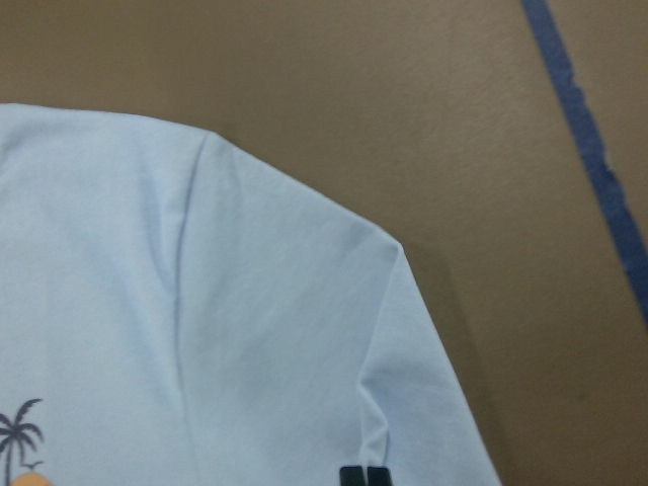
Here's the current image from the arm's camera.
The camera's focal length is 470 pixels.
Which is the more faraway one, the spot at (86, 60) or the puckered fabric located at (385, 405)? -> the spot at (86, 60)
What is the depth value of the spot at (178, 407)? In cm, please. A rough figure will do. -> The spot at (178, 407) sits about 21 centimeters away.
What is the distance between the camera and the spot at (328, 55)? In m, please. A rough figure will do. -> The spot at (328, 55) sits about 0.23 meters away.
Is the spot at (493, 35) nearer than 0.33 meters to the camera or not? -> Yes.
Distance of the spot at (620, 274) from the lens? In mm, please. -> I'd say 179 millimeters.
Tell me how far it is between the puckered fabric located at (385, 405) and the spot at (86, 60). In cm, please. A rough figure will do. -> Roughly 26 centimeters in a straight line.
